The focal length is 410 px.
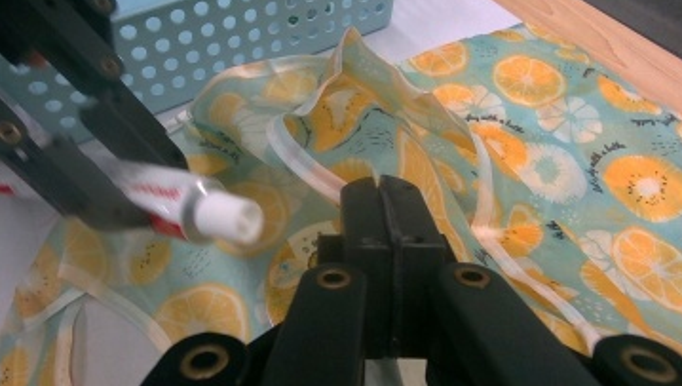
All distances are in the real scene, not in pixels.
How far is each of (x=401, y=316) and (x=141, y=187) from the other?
0.097 meters

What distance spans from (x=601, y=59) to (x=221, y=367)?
1.318 feet

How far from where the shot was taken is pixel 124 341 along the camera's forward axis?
0.693ft

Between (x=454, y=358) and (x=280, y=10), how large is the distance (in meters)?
0.265

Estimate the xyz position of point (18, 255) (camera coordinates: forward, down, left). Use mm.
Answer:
(239, 37, 188)

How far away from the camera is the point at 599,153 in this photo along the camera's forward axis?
26.5 centimetres

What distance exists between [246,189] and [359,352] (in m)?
0.204

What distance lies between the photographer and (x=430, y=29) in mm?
342

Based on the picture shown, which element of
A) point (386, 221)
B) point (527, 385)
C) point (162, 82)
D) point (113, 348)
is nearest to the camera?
point (527, 385)

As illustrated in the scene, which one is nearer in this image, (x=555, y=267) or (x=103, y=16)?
(x=103, y=16)

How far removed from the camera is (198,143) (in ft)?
0.850

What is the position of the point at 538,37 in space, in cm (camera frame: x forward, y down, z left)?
(32.8, -12.5, -15.8)

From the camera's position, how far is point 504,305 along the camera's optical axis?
0.065m

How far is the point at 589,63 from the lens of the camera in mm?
310

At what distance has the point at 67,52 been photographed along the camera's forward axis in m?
0.135

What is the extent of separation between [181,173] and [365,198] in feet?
0.209

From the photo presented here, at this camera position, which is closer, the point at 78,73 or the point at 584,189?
the point at 78,73

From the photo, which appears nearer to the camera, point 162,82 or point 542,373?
point 542,373

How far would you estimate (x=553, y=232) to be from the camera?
0.237 metres

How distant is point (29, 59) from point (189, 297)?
132 millimetres

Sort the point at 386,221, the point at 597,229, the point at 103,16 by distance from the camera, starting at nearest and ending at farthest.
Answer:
1. the point at 386,221
2. the point at 103,16
3. the point at 597,229

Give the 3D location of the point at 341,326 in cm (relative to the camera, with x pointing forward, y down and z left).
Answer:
(6.1, 2.0, 0.0)

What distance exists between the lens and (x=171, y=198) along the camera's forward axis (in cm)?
12.9
